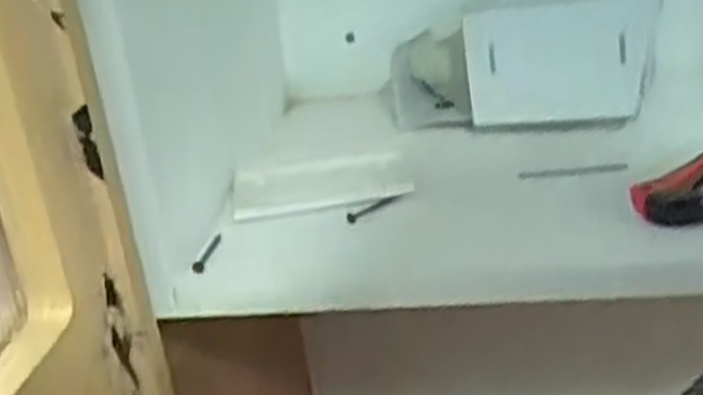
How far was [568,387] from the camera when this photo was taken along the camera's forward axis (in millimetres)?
1107

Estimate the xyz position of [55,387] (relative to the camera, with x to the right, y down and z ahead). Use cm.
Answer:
(-13.7, 8.8, 47.6)

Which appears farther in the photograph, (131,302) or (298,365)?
(298,365)

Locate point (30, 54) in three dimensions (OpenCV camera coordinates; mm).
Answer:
(-164, -73, 529)

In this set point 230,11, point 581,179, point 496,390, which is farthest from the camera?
point 496,390

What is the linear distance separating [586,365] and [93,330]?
0.726 metres

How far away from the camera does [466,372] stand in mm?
1054

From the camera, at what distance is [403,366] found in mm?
1022

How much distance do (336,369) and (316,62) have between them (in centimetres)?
32.0

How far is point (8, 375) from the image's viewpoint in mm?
428

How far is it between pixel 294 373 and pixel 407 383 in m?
0.133

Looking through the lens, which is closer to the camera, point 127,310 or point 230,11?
point 127,310

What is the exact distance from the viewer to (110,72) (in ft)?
2.564

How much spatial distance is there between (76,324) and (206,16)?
0.321 metres

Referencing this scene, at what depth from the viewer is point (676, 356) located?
1120mm

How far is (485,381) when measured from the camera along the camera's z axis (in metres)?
1.070

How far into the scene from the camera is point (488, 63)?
66.4 cm

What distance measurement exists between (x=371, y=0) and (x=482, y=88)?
165 mm

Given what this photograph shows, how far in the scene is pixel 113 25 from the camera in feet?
2.310

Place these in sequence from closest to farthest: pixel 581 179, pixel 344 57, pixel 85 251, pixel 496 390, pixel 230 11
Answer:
pixel 85 251
pixel 581 179
pixel 230 11
pixel 344 57
pixel 496 390

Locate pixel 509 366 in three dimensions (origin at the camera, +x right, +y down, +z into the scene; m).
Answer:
(0.166, 0.177, 1.067)

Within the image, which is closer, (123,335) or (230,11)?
(123,335)

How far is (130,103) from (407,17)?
0.768ft
